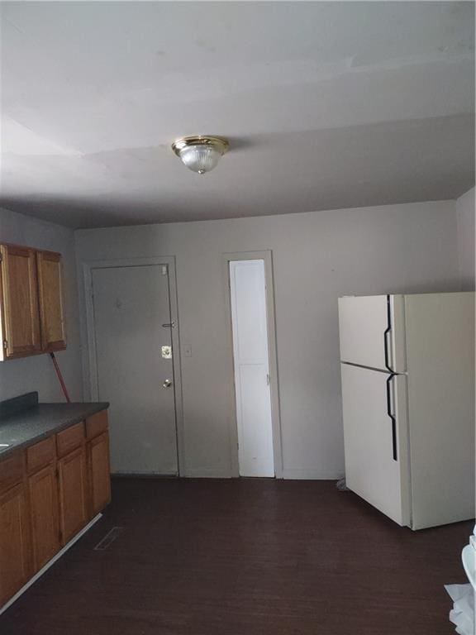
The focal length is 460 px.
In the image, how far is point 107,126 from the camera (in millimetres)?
1875

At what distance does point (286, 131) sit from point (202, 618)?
7.78ft

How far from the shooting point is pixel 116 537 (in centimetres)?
318

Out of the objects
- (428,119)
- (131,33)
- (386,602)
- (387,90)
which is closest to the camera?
(131,33)

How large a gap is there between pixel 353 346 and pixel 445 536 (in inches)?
54.3

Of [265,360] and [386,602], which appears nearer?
[386,602]

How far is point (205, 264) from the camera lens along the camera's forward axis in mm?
4160

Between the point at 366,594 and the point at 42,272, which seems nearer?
the point at 366,594

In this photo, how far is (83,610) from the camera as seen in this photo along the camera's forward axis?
244 cm

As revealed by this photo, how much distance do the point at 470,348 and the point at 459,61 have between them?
210 cm

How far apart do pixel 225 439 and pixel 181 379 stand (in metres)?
0.66

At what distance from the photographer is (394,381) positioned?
3.04 metres

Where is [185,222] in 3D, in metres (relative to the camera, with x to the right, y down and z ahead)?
(-0.47, -0.85, 4.14)

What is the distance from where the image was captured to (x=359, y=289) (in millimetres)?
3969

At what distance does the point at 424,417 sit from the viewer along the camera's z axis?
121 inches

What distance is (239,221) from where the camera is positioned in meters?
4.09

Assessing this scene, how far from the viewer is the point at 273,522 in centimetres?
332

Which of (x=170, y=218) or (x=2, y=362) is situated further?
(x=170, y=218)

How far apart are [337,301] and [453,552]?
1992mm

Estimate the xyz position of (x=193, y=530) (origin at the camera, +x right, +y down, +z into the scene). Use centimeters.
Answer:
(-31, 149, 326)

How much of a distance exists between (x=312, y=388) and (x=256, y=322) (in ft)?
2.51

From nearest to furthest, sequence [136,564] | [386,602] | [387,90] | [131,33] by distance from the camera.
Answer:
[131,33]
[387,90]
[386,602]
[136,564]

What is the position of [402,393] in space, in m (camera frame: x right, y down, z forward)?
(1.07, 0.49, 3.03)
